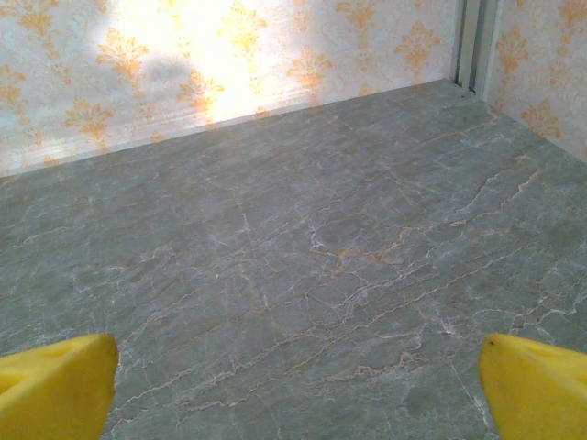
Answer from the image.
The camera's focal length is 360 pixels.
Prompt: Which one is deeper in the image, the spot at pixel (409, 371) or the spot at pixel (560, 177)? Use a full sentence.
Response: Between the spot at pixel (560, 177) and the spot at pixel (409, 371), the greater distance from the camera belongs to the spot at pixel (560, 177).

Prompt: Which one is deeper in the image, the spot at pixel (376, 299) or the spot at pixel (340, 240)? Use a full sentence.
Response: Between the spot at pixel (340, 240) and the spot at pixel (376, 299), the greater distance from the camera belongs to the spot at pixel (340, 240).

Prompt: Which one is deeper in the image, the spot at pixel (309, 260) or the spot at pixel (411, 347)? Use a full sentence.
Response: Between the spot at pixel (411, 347) and the spot at pixel (309, 260), the greater distance from the camera belongs to the spot at pixel (309, 260).

Prompt: What distance separates the spot at pixel (97, 330) from the camera? Use a full sentence.
Response: Seen from the camera, the spot at pixel (97, 330) lies at a depth of 22.8 cm.

